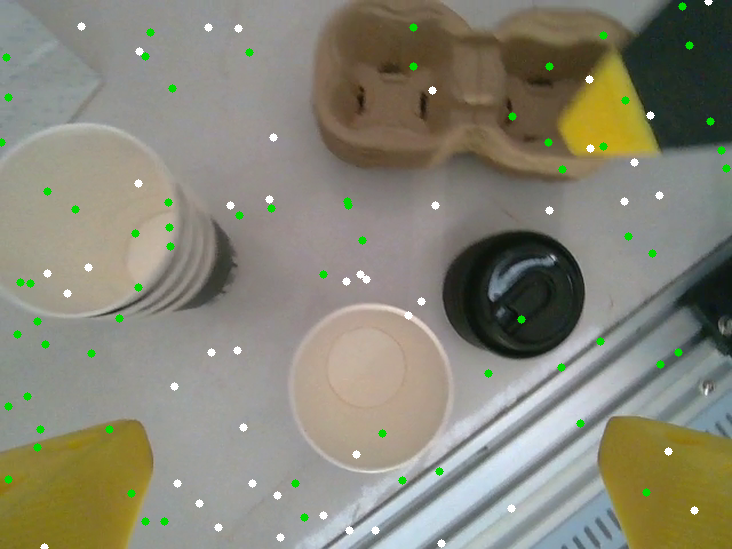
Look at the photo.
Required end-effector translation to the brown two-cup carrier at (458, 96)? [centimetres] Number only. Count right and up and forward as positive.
[+5.6, +5.0, +24.3]
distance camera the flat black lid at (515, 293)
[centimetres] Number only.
29.4
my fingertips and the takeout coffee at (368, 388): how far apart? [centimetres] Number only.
24.9
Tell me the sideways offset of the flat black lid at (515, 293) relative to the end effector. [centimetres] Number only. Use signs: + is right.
+9.4
